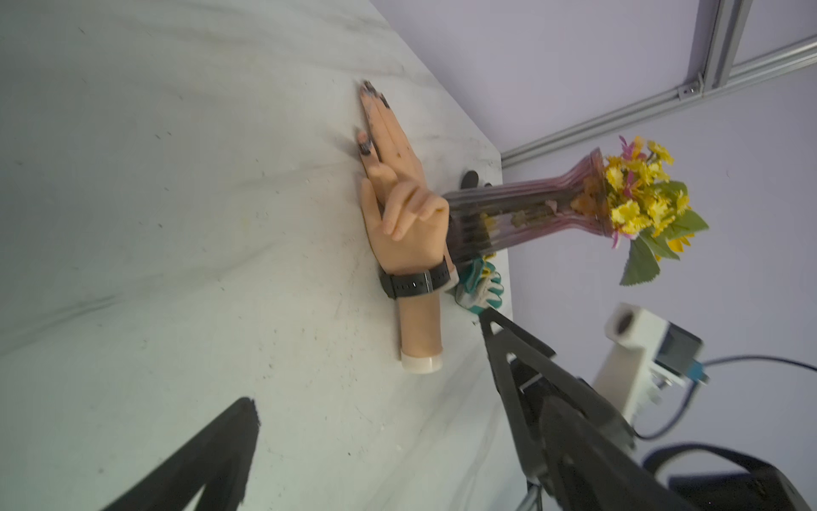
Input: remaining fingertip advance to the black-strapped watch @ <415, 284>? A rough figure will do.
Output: around 8 in
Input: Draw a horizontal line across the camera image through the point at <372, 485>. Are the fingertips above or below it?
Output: above
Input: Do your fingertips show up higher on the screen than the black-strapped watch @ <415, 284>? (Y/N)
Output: N
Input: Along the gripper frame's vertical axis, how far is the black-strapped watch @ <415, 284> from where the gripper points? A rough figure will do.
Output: down 3 in
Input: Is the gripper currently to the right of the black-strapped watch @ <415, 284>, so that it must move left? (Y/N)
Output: N
